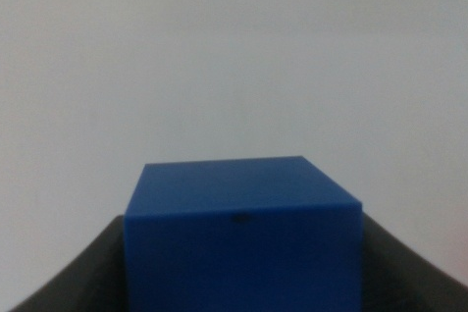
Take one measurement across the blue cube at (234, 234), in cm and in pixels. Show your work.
True size ≈ 5.4 cm
Opposite edges: (124, 234), (361, 234)
Size in pixels = 361 − 124 = 237 px
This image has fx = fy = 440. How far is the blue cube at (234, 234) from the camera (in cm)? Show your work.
Depth = focal length × true size / size in pixels = 440 × 5.4 / 237 = 10.0 cm
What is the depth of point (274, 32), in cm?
23.8
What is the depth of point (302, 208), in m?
0.11
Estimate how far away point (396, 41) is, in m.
0.25
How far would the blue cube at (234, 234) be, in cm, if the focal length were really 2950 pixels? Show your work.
Depth = focal length × true size / size in pixels = 2950 × 5.4 / 237 = 67.2 cm
